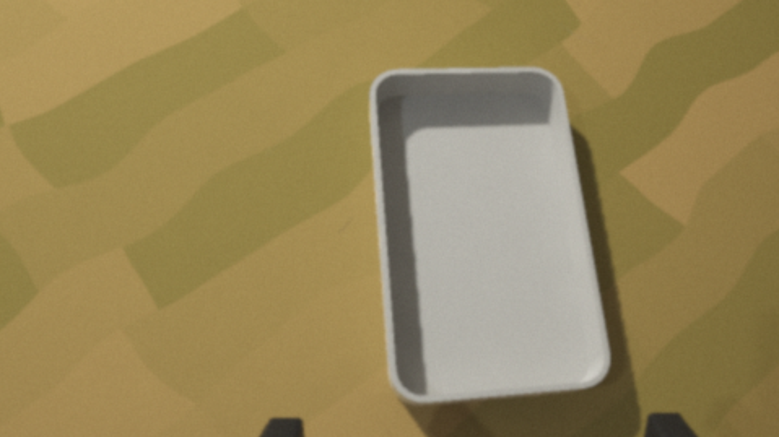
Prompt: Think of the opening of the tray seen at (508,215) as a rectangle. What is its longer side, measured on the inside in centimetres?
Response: 10.7

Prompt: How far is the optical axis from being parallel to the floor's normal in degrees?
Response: 22

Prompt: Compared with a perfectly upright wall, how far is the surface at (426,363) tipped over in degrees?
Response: 90

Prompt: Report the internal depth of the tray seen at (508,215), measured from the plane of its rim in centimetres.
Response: 1.3

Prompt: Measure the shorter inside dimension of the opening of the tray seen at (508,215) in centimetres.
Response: 6.3

